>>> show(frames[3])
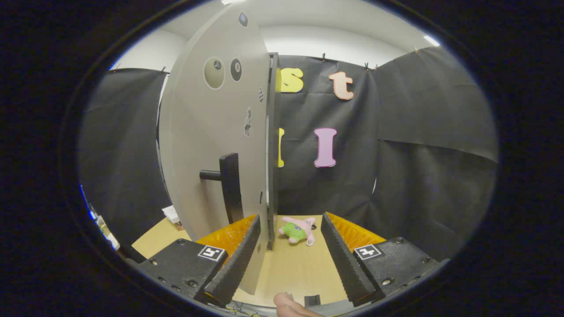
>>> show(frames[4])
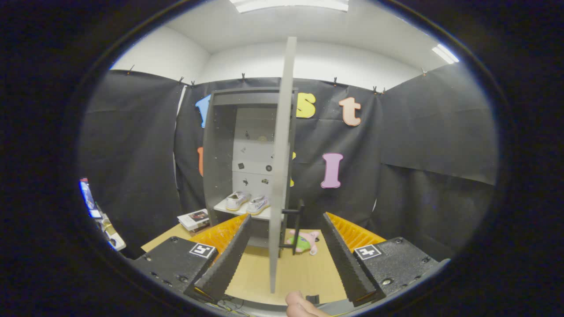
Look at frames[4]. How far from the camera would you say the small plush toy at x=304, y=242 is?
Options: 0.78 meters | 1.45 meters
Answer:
0.78 meters
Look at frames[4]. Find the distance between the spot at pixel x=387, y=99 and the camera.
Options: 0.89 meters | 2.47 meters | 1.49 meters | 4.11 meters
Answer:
0.89 meters
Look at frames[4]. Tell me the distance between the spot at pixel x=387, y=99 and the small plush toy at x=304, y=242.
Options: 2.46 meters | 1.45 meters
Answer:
1.45 meters
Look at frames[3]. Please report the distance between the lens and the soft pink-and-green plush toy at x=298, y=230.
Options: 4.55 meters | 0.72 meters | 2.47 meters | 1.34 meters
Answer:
0.72 meters
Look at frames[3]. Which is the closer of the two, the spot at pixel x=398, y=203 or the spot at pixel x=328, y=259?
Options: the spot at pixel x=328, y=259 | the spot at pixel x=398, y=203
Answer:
the spot at pixel x=328, y=259
